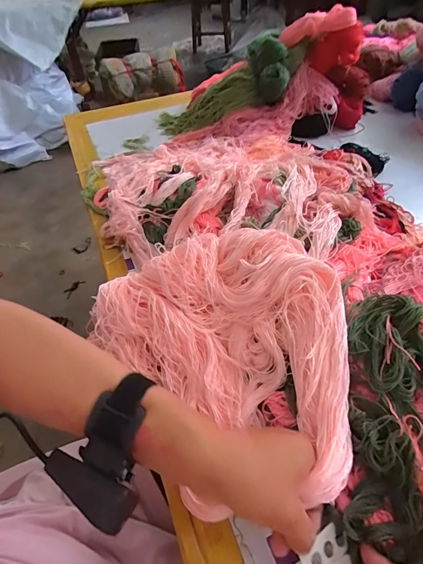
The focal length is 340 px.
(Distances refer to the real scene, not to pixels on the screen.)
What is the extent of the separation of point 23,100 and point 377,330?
197.1 cm

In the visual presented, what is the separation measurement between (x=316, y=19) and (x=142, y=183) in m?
0.503

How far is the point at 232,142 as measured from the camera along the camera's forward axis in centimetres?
67.9

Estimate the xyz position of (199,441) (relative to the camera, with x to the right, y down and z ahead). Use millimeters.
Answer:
(-8, 107, 231)

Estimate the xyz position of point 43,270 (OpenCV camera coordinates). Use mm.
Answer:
(-782, -55, 1598)

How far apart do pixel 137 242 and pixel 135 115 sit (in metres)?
0.532

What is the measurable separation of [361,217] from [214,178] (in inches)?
8.25

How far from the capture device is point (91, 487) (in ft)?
0.793

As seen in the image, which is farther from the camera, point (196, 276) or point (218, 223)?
point (218, 223)

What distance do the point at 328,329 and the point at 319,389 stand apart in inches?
2.31

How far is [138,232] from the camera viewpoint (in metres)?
0.510

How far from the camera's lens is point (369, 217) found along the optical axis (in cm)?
46.4

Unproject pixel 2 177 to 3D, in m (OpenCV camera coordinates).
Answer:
(-1.248, -0.627, 2.052)

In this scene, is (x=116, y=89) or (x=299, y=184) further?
(x=116, y=89)

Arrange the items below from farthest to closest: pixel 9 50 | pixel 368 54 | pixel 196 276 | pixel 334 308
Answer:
pixel 9 50
pixel 368 54
pixel 196 276
pixel 334 308

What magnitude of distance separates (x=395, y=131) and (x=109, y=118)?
2.271 feet

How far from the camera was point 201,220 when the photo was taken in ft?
1.598

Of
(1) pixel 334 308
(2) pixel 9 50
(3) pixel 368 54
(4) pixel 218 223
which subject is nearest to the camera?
(1) pixel 334 308

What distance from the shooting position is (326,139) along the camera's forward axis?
0.749 metres

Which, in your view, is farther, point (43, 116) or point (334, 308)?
point (43, 116)

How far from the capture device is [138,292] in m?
0.394

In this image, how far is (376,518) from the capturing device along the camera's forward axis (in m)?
0.271

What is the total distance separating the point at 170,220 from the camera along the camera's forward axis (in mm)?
508
